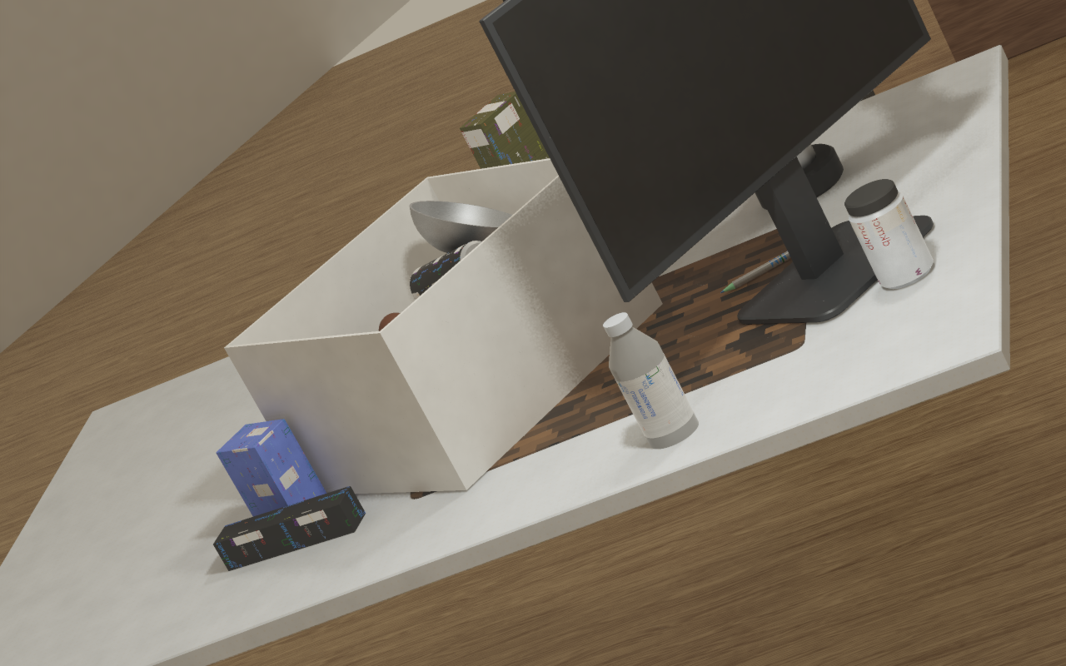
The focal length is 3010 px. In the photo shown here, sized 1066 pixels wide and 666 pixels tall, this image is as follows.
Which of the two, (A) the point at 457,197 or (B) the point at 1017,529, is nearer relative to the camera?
(A) the point at 457,197

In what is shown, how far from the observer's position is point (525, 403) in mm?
3584

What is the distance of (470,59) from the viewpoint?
790.0 cm

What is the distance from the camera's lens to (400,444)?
3.543 metres

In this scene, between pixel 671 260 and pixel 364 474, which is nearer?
pixel 671 260

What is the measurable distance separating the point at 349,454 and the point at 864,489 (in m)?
1.227

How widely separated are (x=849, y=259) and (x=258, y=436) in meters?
0.741

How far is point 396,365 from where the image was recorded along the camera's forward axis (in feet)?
11.342

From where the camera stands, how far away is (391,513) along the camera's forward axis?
3.565 m

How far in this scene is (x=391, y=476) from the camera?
3596 millimetres

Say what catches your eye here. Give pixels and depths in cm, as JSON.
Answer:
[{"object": "monitor", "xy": [704, 124], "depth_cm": 343.6}, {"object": "pen", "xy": [758, 271], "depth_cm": 367.2}]

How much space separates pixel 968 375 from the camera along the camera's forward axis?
125.86 inches

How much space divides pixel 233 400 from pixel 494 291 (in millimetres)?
752

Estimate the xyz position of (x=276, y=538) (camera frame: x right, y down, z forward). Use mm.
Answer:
(-306, 245, 3600)

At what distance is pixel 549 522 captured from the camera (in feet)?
10.976

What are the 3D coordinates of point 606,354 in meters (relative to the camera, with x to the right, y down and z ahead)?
(0.090, 0.026, 3.678)

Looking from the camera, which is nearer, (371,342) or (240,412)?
(371,342)

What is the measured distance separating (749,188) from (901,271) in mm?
201
